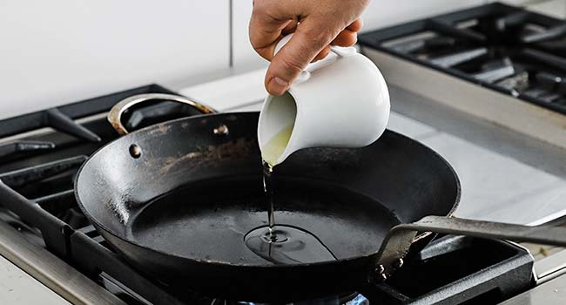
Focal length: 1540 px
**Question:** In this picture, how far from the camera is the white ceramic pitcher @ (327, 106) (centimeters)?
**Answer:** 119.7

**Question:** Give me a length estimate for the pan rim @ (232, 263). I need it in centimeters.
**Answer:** 29.0

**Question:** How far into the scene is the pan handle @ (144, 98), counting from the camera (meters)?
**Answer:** 1.443

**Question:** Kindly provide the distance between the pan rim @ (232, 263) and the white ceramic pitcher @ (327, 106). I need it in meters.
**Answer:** 0.170

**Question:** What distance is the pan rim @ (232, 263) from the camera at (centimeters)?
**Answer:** 109.3

